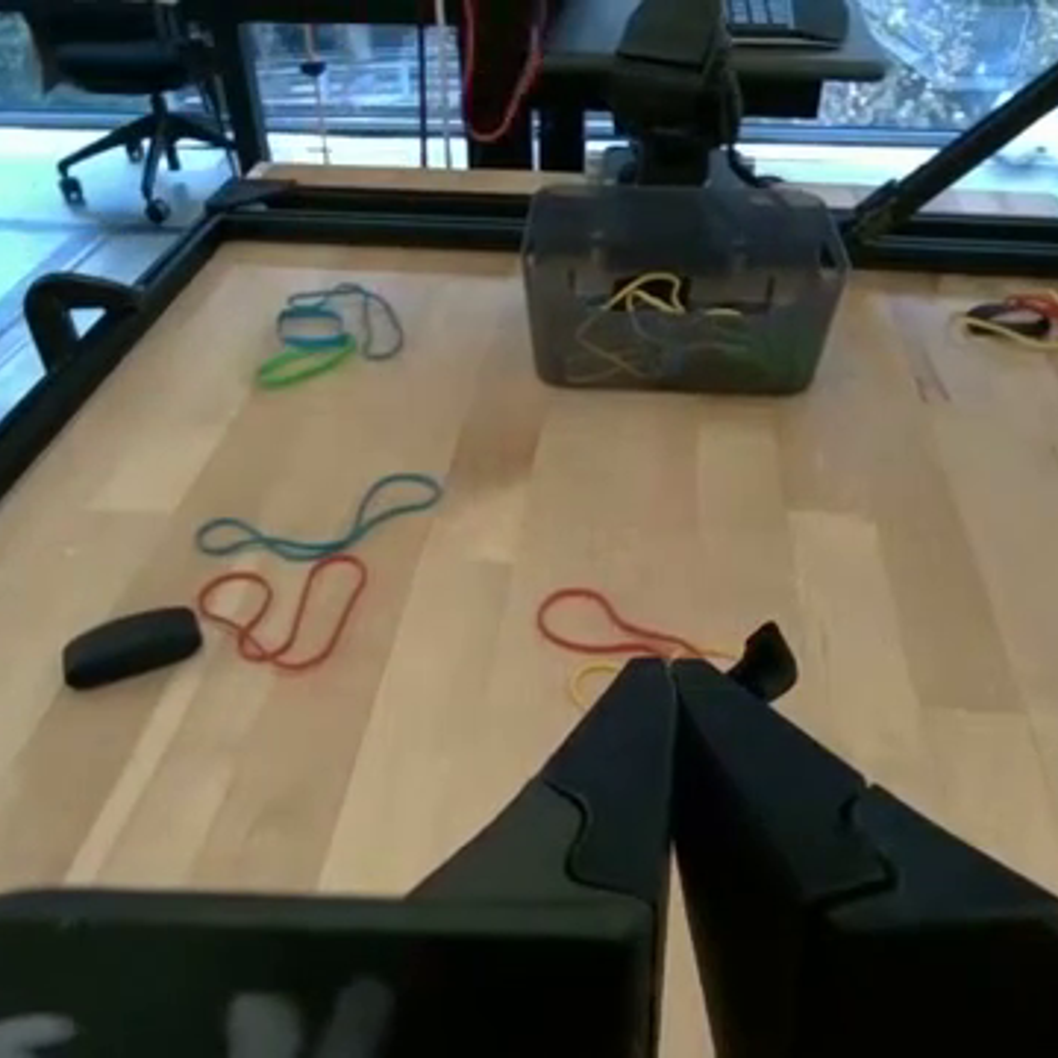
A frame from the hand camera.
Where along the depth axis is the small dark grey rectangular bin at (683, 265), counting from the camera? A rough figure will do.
around 68 centimeters
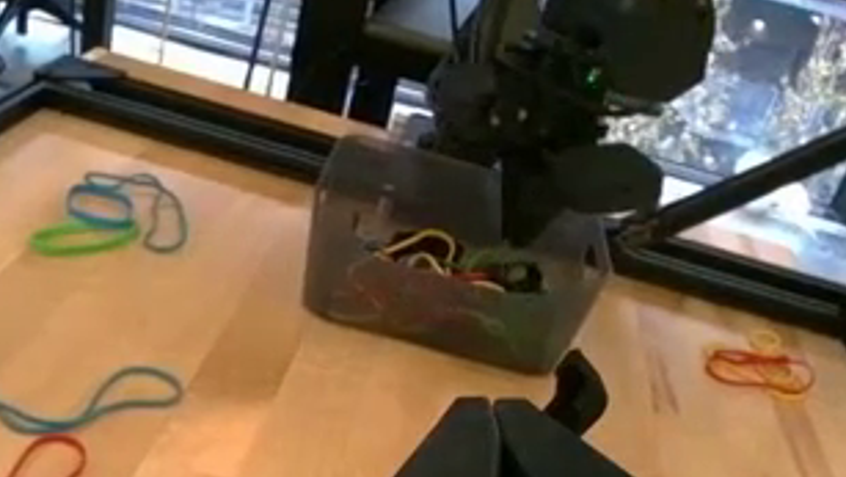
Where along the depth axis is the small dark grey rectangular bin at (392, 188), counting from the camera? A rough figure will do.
around 67 centimeters
